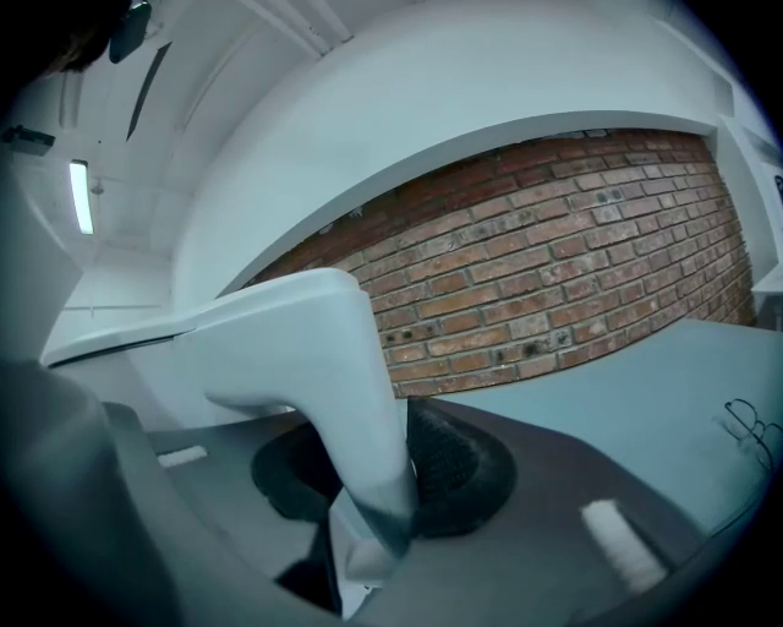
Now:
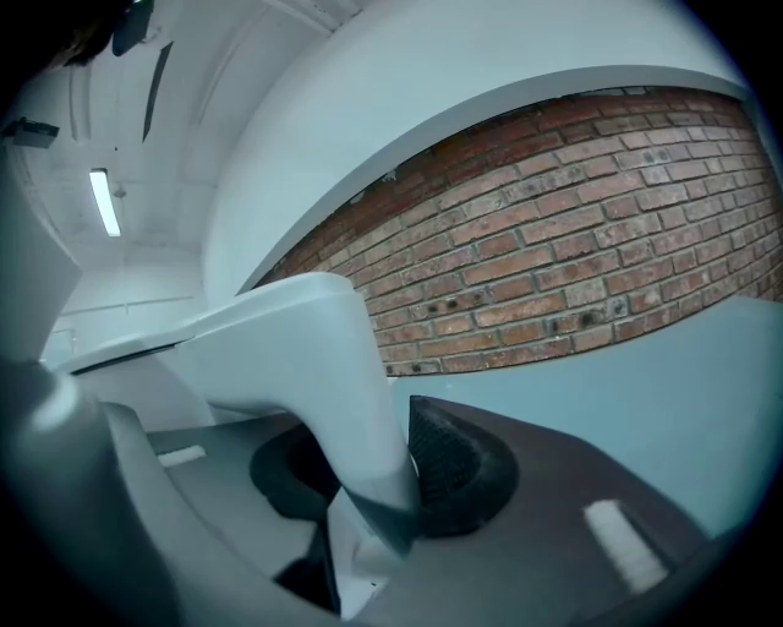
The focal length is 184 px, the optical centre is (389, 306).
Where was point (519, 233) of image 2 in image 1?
[468, 272]
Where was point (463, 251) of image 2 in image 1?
[417, 287]
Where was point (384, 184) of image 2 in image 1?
[351, 219]
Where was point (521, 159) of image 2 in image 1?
[476, 203]
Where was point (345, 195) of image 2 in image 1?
[316, 225]
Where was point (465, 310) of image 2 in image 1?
[419, 340]
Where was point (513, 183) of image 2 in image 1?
[466, 226]
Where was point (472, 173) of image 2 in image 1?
[430, 215]
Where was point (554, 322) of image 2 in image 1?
[500, 352]
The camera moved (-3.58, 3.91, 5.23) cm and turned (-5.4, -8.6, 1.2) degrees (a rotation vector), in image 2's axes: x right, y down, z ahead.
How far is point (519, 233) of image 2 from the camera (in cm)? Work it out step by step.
In image 1: (468, 272)
Lens distortion: too large to triangulate
Estimated depth ≈ 38.9 cm
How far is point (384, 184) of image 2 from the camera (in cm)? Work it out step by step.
In image 1: (351, 219)
Lens distortion: too large to triangulate
Estimated depth ≈ 56.7 cm
